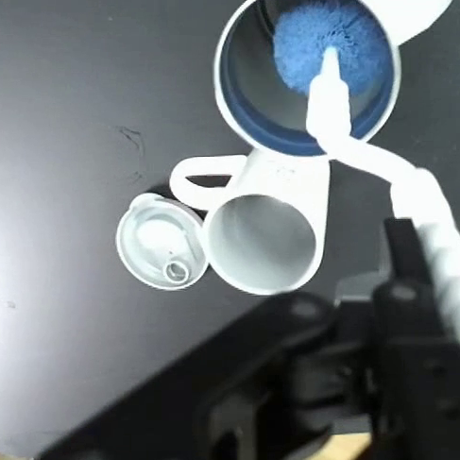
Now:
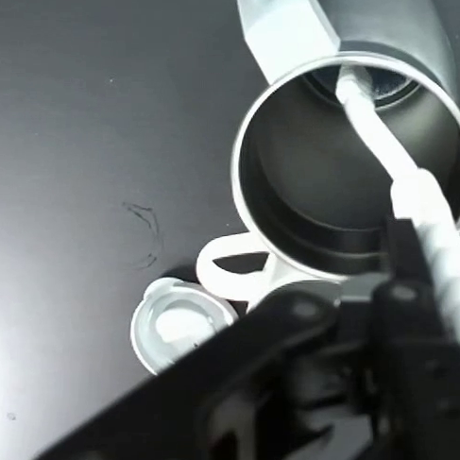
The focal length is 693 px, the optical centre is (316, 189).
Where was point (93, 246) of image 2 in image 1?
[88, 161]
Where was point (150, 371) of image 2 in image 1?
[130, 274]
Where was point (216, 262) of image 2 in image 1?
[188, 178]
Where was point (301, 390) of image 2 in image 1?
on the gripper
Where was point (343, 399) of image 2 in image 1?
on the gripper
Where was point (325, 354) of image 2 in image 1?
on the gripper
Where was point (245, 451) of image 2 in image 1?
on the gripper
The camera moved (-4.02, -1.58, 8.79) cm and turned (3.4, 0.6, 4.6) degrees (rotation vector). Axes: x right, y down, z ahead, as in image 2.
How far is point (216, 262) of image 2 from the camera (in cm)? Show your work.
Match in image 1: (188, 178)
Lens distortion: small
With the camera's turn undone = (188, 178) rotated by (-3.4, -0.6, -4.6) degrees = (182, 230)
Shift in x = 182 - 216 = -34 px
Pixels from centre = 182 - 316 = -134 px
Depth = (focal length * move right - pixels from centre * move ahead) / shift = (693 * (-4.02) - (-134) * 8.79) / (-34) = (-2785.86 - (-1177.86)) / (-34) = -1608 / (-34) = 47.3 cm
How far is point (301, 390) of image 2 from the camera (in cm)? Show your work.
Match in image 1: it moves with the camera, so can't triangulate
Depth by eye ~ 11.9 cm
